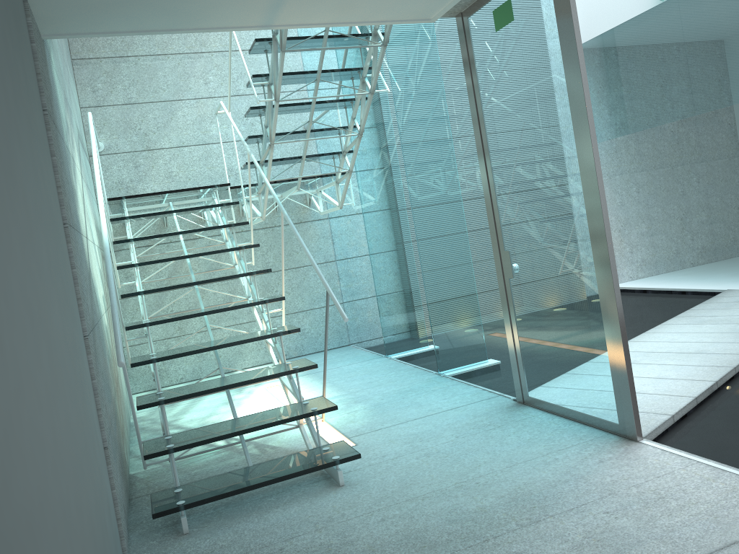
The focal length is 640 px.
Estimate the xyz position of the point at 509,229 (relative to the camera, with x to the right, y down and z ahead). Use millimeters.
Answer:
(697, -129, 3193)

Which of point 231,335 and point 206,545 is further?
point 231,335

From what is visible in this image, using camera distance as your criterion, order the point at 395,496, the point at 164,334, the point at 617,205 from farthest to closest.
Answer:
the point at 617,205 > the point at 164,334 > the point at 395,496

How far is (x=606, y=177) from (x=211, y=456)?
18.1 feet

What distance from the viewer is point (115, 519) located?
223cm

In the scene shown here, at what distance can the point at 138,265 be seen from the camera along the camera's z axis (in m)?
3.70

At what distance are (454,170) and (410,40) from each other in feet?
2.90

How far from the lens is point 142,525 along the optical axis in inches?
101

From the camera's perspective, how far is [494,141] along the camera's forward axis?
125 inches

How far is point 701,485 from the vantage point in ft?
6.94

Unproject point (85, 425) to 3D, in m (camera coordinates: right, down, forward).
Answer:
(-0.82, 0.49, 1.85)

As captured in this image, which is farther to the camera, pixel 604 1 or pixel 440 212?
pixel 604 1

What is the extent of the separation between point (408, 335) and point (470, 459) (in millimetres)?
1992

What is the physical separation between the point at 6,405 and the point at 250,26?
2.29 m

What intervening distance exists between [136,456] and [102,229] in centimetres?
134

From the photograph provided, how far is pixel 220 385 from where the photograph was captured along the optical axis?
2948 millimetres

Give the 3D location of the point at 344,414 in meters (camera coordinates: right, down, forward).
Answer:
(-0.14, 0.92, 3.69)

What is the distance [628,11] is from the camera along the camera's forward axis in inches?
244

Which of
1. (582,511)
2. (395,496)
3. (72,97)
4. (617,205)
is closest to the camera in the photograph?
(582,511)

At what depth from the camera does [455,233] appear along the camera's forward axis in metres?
3.74

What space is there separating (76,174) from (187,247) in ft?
7.46

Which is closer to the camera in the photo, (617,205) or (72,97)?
(72,97)

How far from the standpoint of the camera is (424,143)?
12.8ft
